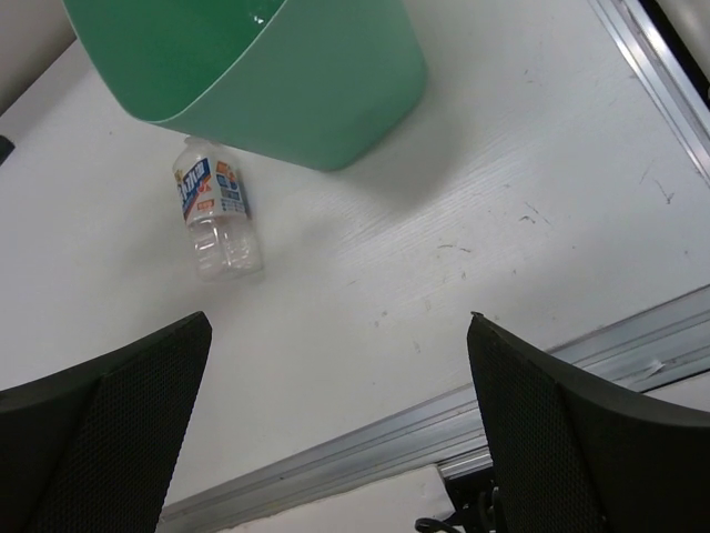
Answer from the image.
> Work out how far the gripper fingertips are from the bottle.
16.3 inches
